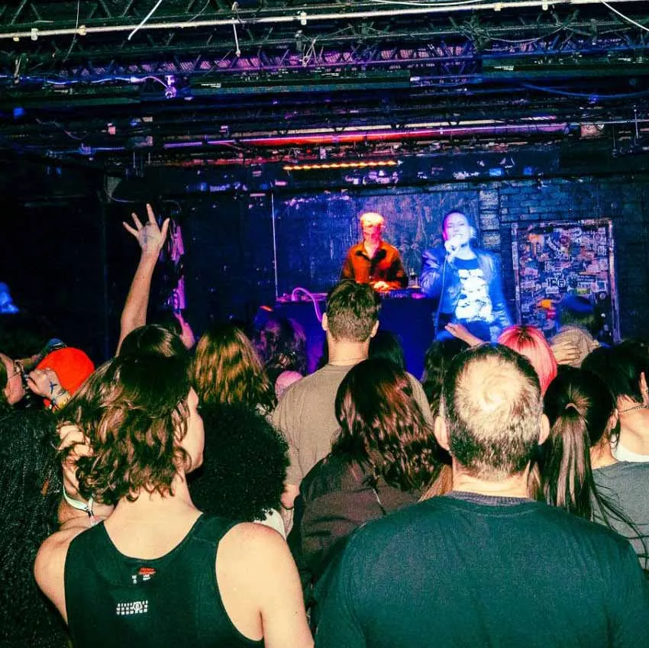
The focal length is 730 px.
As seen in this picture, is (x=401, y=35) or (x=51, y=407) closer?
(x=51, y=407)

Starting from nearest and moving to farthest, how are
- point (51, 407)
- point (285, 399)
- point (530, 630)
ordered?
point (530, 630), point (51, 407), point (285, 399)

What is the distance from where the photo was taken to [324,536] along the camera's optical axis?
7.20 ft

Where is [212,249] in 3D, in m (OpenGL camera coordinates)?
(-1.58, 1.05, -10.27)

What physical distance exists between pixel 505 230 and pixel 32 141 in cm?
598

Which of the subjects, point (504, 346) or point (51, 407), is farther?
point (51, 407)

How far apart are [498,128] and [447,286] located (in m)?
2.22

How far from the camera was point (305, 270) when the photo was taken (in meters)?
10.1

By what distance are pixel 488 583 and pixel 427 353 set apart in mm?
2777

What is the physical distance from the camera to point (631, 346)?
123 inches

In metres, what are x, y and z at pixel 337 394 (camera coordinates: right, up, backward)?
(0.04, -0.22, -2.30)

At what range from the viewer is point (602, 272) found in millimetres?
9562

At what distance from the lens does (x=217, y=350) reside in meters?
2.77

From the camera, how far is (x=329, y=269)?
397 inches

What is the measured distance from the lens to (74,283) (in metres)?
9.20

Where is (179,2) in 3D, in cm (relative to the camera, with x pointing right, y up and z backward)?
(-99, 221, -502)

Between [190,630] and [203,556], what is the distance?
13 centimetres

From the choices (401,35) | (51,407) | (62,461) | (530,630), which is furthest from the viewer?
(401,35)

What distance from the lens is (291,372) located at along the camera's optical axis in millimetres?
3893

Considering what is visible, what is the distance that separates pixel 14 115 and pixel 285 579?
21.6 ft

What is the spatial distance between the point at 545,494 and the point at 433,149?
316 inches

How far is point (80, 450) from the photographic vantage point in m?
1.61

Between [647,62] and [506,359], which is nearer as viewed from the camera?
[506,359]
